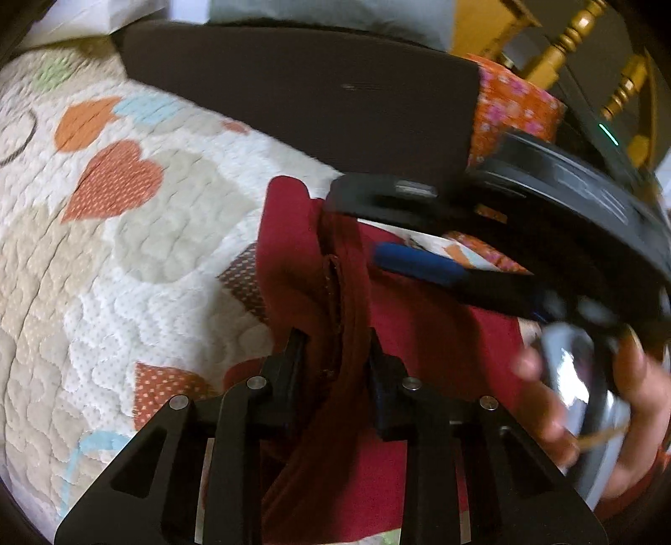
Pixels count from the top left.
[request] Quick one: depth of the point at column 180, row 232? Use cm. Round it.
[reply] The point at column 180, row 232 sits about 16 centimetres away.
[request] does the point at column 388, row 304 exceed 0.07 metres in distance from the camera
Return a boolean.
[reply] true
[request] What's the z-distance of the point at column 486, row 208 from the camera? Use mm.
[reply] 68 millimetres from the camera.
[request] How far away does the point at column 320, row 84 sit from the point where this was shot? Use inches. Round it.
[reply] 10 inches or so.
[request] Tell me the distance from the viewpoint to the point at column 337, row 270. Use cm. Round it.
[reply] That's 12 centimetres.
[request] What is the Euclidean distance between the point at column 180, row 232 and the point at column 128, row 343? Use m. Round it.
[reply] The distance is about 0.09 metres.
